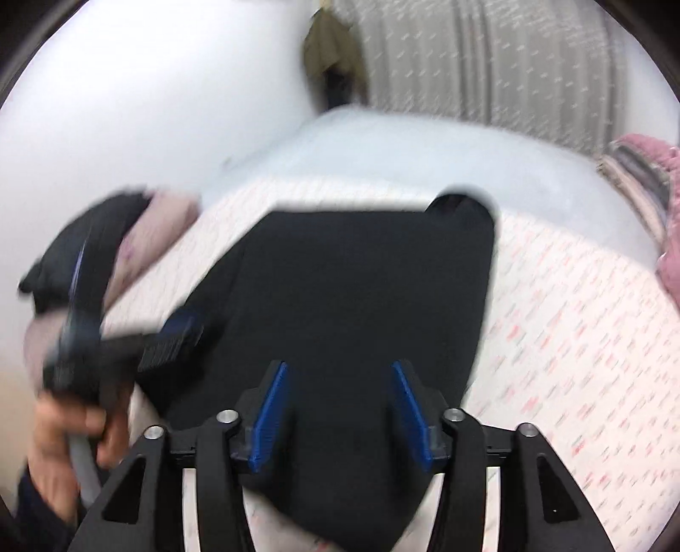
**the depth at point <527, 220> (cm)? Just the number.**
33.7

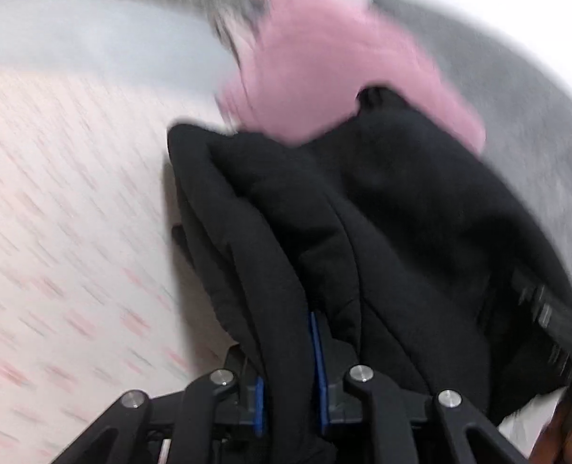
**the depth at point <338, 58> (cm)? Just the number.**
39.3

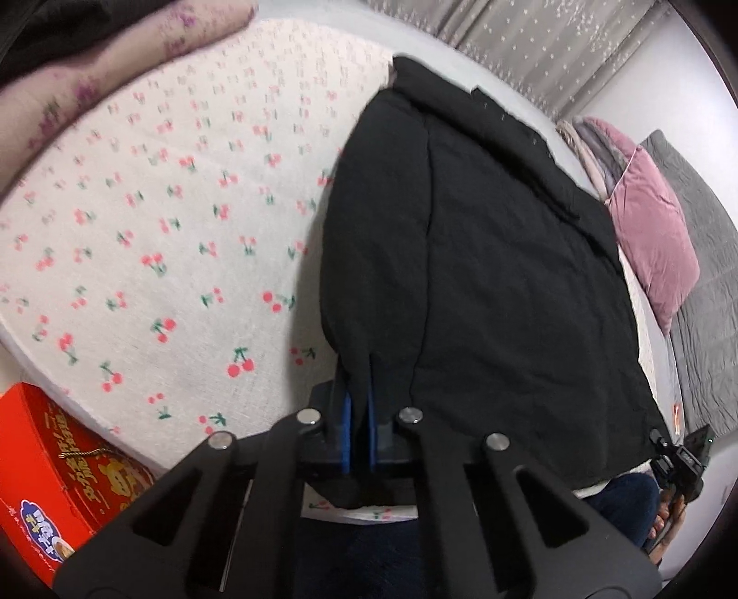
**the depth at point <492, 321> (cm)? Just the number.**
18.8

